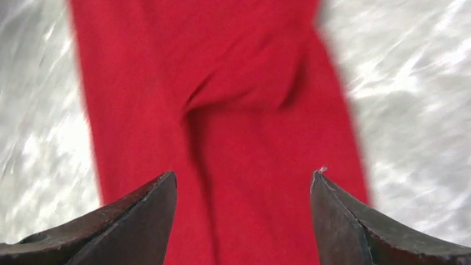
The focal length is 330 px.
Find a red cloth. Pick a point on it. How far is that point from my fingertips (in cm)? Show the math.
Where the fingertips would meet: pixel (241, 179), depth ≈ 14.9 cm
Red cloth: pixel (210, 82), depth ≈ 29.9 cm
Forward = object depth - fingertip depth = 29.9 - 14.9 = 15.0 cm
Right of the fingertips ≈ -3.4 cm
Down from the fingertips ≈ -7.0 cm
Straight-line distance = sqrt(forward^2 + right^2 + down^2) = sqrt(15.0^2 + (-3.4)^2 + (-7.0)^2) = 16.9 cm
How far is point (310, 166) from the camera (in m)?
0.298
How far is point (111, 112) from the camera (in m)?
0.325
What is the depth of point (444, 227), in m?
0.282
